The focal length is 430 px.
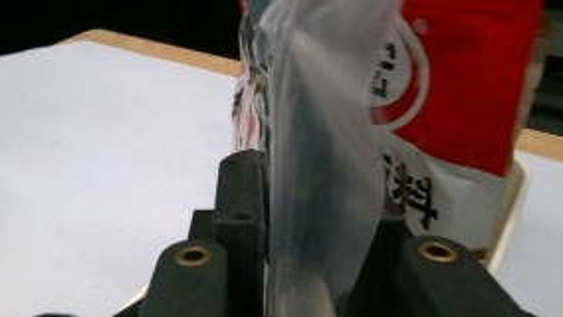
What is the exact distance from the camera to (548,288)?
291 millimetres

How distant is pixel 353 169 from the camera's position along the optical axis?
72mm

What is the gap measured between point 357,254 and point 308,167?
0.020 metres

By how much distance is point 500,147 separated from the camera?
152 millimetres

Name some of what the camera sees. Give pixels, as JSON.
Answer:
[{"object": "white band", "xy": [427, 203]}]

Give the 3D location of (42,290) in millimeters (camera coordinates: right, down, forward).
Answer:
(-164, 91, 284)

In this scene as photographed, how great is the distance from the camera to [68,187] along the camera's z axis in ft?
1.218

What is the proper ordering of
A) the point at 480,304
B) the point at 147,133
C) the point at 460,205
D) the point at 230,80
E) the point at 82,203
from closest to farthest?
the point at 480,304 → the point at 460,205 → the point at 82,203 → the point at 147,133 → the point at 230,80

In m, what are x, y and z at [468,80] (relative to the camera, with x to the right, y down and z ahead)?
(0.062, -0.026, 0.148)

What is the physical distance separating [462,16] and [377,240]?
0.093 m

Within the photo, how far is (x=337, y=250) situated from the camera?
3.00 inches

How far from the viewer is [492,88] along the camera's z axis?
144mm

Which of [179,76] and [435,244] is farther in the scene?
[179,76]

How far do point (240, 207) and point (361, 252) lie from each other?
24 millimetres

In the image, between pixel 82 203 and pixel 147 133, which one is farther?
pixel 147 133

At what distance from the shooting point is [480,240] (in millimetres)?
175

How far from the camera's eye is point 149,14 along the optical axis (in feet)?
5.211
